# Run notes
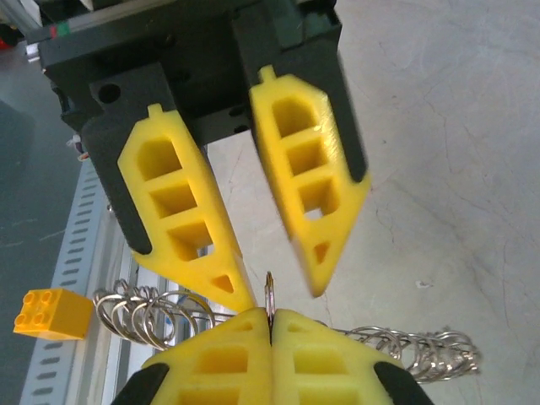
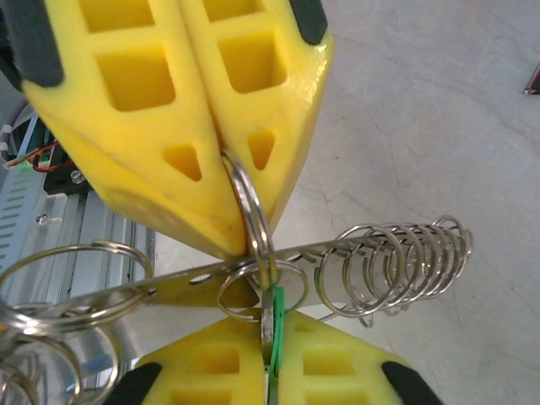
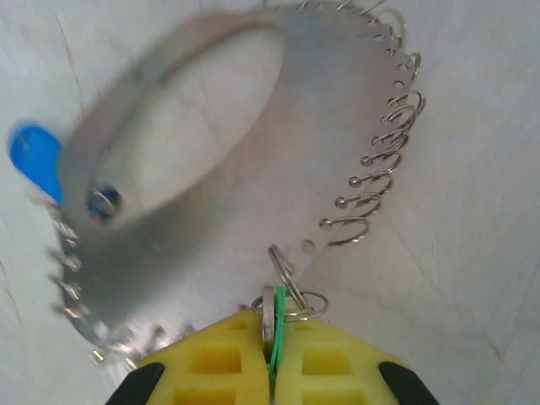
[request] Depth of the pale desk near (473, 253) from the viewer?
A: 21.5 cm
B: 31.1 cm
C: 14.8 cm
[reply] C
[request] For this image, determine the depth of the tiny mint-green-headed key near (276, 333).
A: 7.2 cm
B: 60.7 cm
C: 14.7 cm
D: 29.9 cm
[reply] A
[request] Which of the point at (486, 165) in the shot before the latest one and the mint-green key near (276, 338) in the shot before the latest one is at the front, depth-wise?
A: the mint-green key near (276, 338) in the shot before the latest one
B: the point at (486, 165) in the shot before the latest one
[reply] A
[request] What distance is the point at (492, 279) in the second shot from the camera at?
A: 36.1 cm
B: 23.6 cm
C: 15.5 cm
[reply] B
